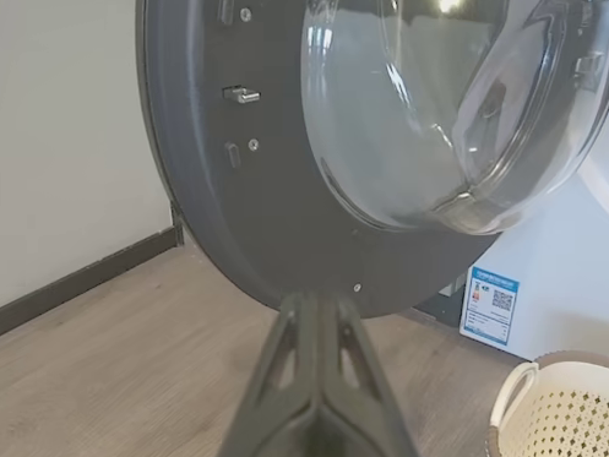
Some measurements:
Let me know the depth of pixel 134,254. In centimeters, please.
119.2
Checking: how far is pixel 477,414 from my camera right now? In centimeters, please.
79.1
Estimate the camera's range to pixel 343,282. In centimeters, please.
48.4
